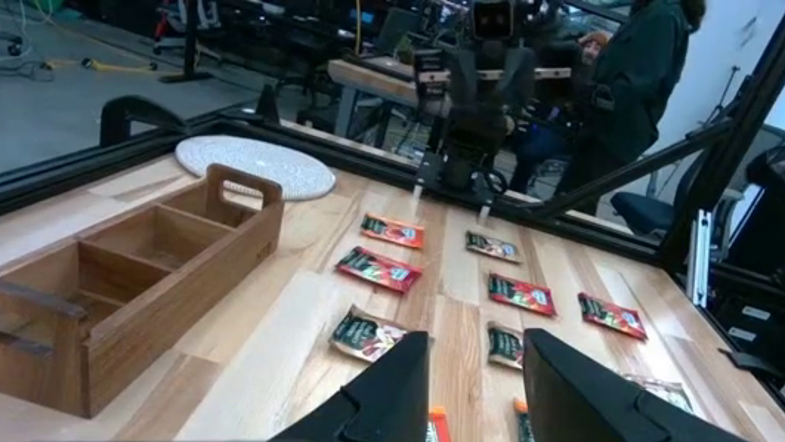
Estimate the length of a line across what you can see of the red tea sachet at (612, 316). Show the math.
True size ~ 7.8 cm
Opposite edges: (579, 305), (643, 327)
Size in the image = sqrt((643 - 579)**2 + (327 - 305)**2) = 68 px
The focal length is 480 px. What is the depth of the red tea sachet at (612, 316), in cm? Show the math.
Distance from the camera = focal length * true size / size in the image = 480 * 7.8 / 68 = 55.1 cm
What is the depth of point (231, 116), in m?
0.754
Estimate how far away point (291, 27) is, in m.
3.544
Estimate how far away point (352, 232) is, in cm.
54.8
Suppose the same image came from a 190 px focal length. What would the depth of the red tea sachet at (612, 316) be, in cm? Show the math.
Distance from the camera = focal length * true size / size in the image = 190 * 7.8 / 68 = 21.8 cm
